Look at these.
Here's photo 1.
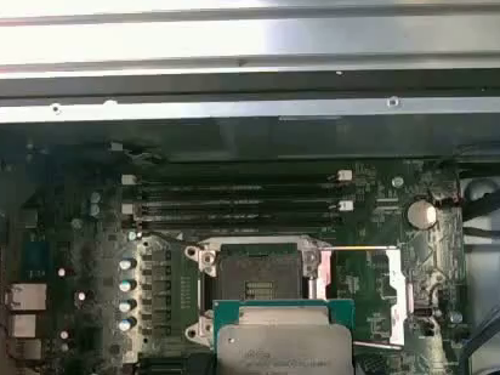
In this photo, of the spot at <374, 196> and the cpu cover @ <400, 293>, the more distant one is the spot at <374, 196>.
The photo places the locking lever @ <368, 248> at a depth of 13.2 inches.
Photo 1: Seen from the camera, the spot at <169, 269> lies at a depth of 13.2 inches.
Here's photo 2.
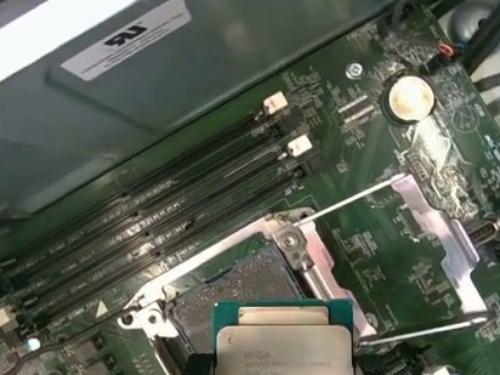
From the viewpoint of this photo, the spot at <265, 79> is 8.6 inches away.
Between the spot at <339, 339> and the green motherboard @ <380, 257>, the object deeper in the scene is the green motherboard @ <380, 257>.
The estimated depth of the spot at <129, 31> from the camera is 4.1 inches.
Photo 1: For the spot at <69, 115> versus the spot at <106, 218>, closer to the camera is the spot at <69, 115>.
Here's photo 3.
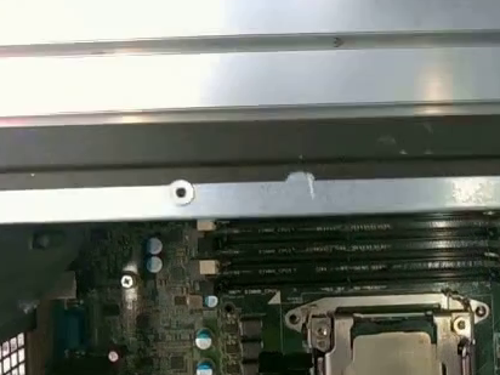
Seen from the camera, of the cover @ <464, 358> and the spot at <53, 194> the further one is the cover @ <464, 358>.
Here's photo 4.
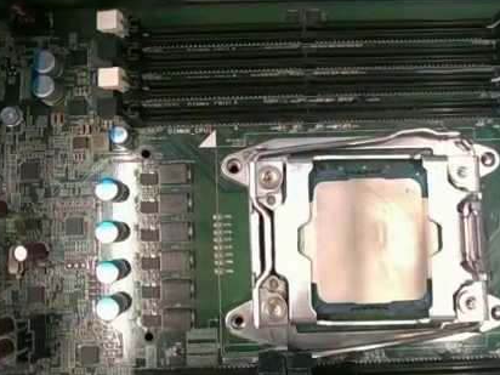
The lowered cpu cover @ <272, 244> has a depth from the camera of 6.7 inches.
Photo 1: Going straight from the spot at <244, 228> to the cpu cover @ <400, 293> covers 4.5 inches.
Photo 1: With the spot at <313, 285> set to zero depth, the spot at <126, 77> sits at -5.0 inches.
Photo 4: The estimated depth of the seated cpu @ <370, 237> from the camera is 6.6 inches.
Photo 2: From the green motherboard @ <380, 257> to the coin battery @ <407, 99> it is 2.8 inches.
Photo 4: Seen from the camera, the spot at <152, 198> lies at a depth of 6.9 inches.
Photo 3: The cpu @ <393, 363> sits 9.1 inches from the camera.
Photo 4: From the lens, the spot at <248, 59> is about 7.0 inches away.
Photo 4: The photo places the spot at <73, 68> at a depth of 7.1 inches.
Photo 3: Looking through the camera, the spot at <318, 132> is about 3.6 inches away.
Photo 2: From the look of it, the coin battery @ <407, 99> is 8.3 inches from the camera.
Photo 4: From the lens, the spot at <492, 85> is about 6.9 inches away.
